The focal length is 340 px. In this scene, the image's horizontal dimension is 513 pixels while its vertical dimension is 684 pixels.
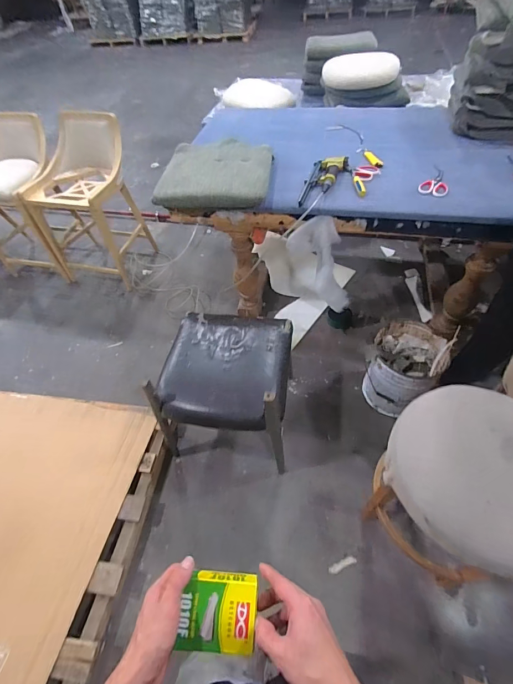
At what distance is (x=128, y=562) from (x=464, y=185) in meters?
1.86

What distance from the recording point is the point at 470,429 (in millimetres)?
886

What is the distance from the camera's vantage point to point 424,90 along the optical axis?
7.085 feet

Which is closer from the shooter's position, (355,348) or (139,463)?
(139,463)

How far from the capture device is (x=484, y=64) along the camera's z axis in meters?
1.31

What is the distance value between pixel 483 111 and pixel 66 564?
2370mm

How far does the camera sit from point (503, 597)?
1.08 metres

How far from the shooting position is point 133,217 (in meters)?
2.20

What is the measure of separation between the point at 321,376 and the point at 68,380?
133.9 cm

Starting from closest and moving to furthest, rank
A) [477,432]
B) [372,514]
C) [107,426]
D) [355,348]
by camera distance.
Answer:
[477,432] → [372,514] → [107,426] → [355,348]

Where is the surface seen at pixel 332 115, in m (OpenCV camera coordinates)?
(0.394, -1.174, 1.735)

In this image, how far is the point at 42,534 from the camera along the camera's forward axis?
1.23 metres

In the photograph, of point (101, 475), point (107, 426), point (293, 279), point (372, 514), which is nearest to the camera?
point (372, 514)

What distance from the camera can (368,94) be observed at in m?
1.99

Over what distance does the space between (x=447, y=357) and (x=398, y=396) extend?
0.24 meters

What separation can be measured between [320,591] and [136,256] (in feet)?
6.77

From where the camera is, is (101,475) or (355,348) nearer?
(101,475)

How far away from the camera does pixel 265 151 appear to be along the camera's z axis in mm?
1418

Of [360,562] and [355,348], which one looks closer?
[360,562]

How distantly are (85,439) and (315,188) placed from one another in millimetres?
1416

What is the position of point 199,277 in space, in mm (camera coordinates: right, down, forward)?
(-381, -433, 2247)

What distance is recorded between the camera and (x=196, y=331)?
130.6 cm

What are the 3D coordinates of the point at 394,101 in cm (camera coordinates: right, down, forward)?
(81.5, -141.7, 197.8)
